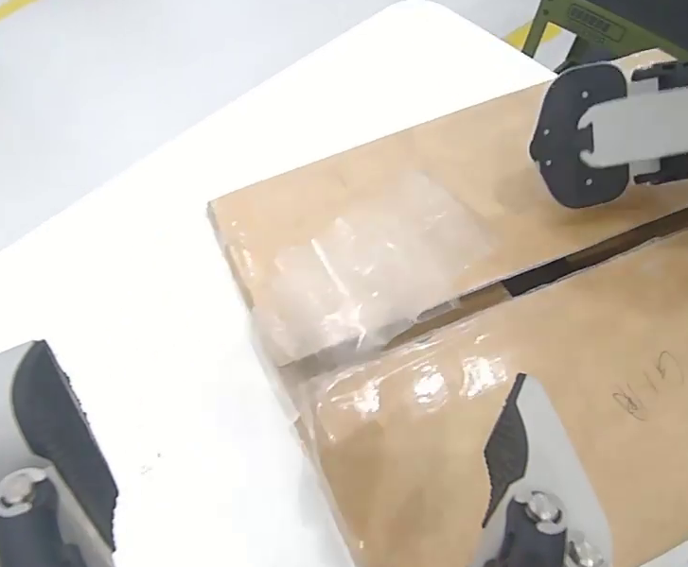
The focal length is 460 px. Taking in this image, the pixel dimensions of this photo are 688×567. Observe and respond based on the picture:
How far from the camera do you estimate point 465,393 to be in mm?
193

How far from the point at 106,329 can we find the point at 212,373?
11.1 cm

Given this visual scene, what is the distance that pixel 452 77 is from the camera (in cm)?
55.9

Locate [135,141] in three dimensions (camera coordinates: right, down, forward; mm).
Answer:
(-622, -429, 1359)

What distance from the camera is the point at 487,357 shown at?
0.199 metres

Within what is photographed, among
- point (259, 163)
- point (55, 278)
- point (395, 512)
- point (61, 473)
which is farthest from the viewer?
point (259, 163)

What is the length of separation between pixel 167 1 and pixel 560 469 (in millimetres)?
2062

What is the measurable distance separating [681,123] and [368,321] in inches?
5.32

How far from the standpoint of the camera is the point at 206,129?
1.674 feet

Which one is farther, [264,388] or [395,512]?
[264,388]

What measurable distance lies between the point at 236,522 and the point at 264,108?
0.432m

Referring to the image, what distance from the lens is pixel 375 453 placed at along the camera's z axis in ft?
0.619

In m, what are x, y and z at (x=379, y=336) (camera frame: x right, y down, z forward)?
(0.016, 0.024, 0.206)

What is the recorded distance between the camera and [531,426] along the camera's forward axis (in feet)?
0.347

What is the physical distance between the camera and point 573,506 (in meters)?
0.087

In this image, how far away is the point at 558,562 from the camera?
2.92 inches

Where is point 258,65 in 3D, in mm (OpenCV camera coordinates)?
(-276, -696, 1533)

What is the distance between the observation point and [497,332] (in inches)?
8.05

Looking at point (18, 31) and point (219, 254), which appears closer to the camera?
point (219, 254)

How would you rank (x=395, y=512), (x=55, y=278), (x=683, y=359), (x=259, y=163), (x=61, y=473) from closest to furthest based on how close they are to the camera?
(x=61, y=473) < (x=395, y=512) < (x=683, y=359) < (x=55, y=278) < (x=259, y=163)

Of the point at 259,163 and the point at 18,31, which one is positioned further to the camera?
the point at 18,31

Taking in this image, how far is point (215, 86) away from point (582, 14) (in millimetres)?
1020

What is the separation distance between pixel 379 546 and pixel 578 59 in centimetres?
143.2
